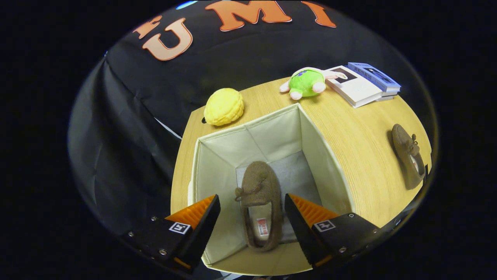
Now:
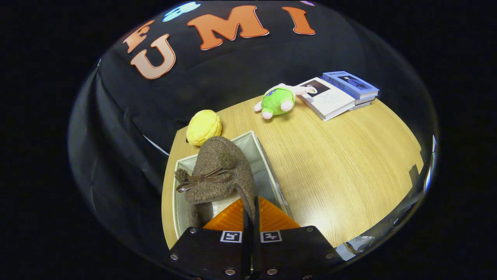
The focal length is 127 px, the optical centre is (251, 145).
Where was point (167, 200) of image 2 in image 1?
[178, 187]
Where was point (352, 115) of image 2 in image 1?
[379, 106]
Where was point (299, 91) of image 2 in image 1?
[329, 75]
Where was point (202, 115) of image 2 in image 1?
[222, 93]
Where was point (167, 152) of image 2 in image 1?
[180, 135]
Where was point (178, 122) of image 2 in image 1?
[192, 104]
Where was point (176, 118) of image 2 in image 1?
[190, 99]
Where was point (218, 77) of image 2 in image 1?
[239, 57]
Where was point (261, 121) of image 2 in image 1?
[289, 102]
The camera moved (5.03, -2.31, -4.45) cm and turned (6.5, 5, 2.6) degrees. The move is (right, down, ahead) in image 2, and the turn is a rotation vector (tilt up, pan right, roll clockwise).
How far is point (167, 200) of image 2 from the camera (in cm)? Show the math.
Same point in image 1: (178, 187)
Lens distortion: too large to triangulate
Estimated depth ≈ 38.0 cm
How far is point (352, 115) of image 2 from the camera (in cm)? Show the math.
Same point in image 1: (379, 106)
Lens distortion: too large to triangulate
Estimated depth ≈ 37.7 cm
